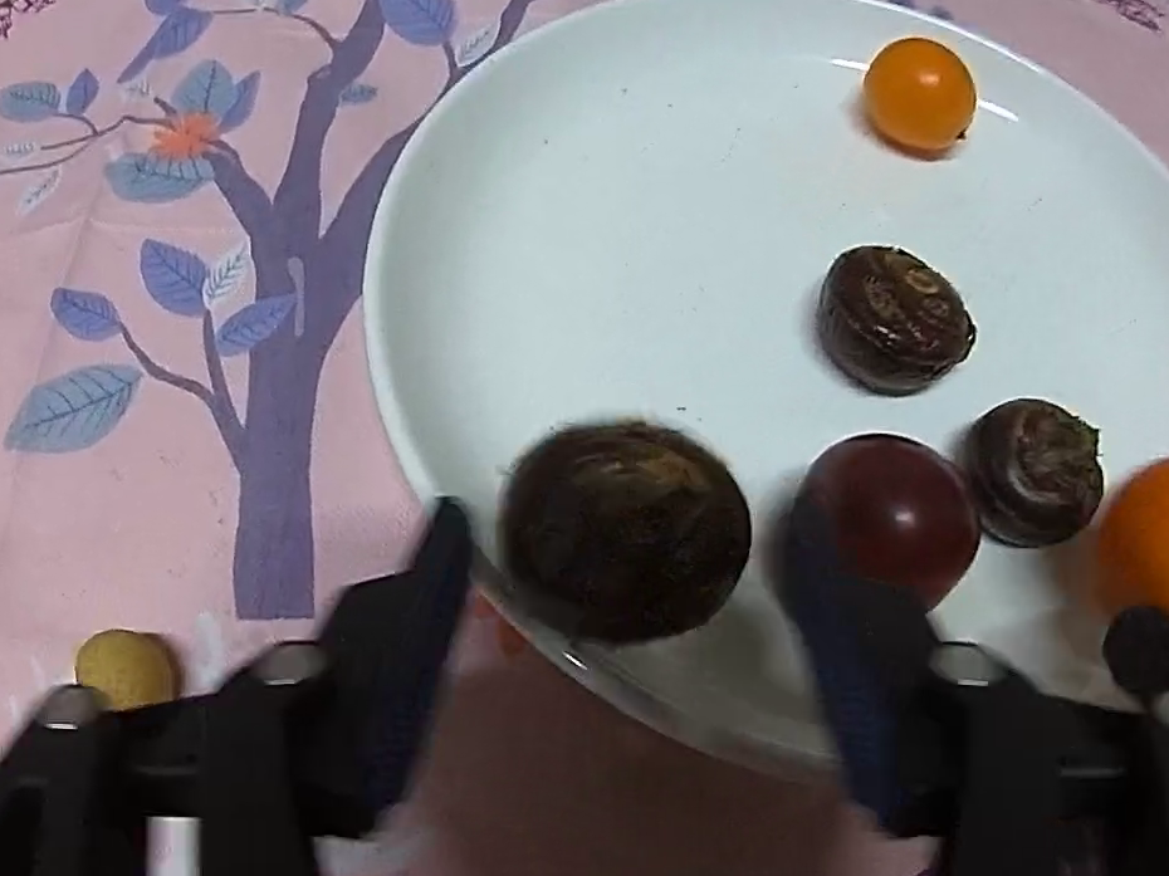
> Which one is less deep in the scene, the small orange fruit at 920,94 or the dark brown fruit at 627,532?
The dark brown fruit.
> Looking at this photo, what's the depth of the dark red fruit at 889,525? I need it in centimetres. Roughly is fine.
Maybe 13 centimetres.
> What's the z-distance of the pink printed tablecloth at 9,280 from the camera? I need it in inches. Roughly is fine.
About 8 inches.
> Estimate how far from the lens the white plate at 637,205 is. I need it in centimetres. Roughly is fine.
The camera is 23 centimetres from the white plate at 637,205.
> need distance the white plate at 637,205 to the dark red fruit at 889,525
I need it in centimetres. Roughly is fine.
12 centimetres
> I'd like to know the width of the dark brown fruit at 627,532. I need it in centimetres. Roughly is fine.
Something like 4 centimetres.
